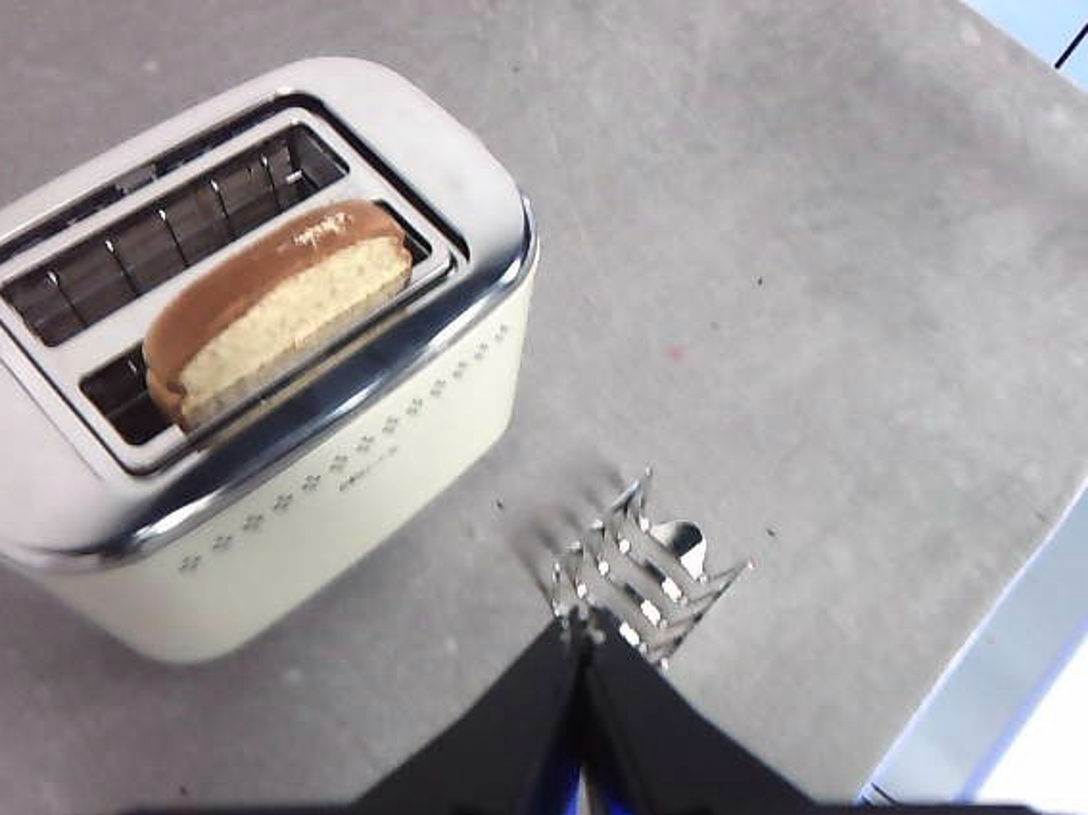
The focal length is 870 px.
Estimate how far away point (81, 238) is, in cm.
35.0
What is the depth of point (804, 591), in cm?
52.1
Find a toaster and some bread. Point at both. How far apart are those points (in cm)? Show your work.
Toaster: pixel (185, 541), depth ≈ 31.8 cm
Bread: pixel (300, 286), depth ≈ 30.3 cm
Difference in the image plane ≈ 10.1 cm
Depth difference = 31.8 - 30.3 = 1.5 cm
Total distance = √(difference in the image plane² + depth difference²) = √(10.1² + 1.5²) = 10.2 cm
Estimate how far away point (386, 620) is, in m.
0.481
